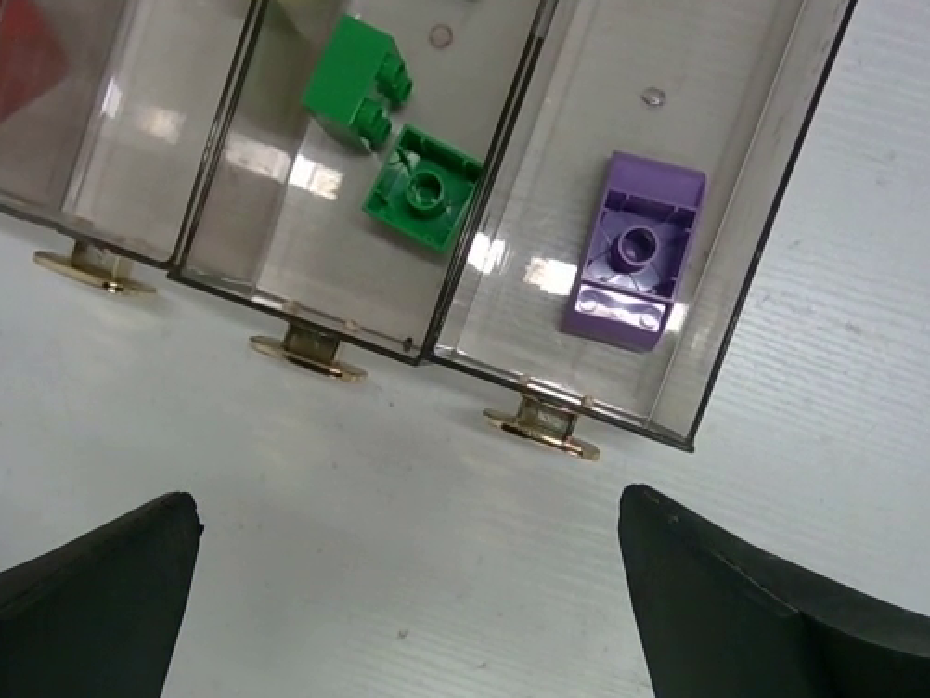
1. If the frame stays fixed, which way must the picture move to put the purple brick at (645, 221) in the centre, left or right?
left
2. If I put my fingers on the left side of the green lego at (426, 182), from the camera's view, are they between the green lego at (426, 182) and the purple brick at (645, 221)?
no
